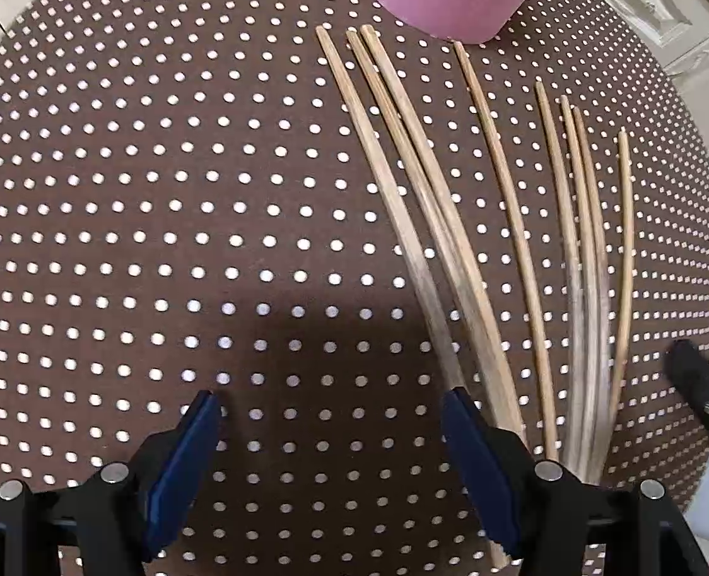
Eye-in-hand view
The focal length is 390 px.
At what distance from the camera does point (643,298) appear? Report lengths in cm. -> 18.1 centimeters
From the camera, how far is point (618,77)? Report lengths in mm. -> 203 millimeters
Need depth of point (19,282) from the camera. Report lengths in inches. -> 4.4 inches
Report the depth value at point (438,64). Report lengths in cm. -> 16.3 centimeters
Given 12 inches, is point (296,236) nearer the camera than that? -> yes
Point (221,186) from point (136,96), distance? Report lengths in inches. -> 2.4 inches
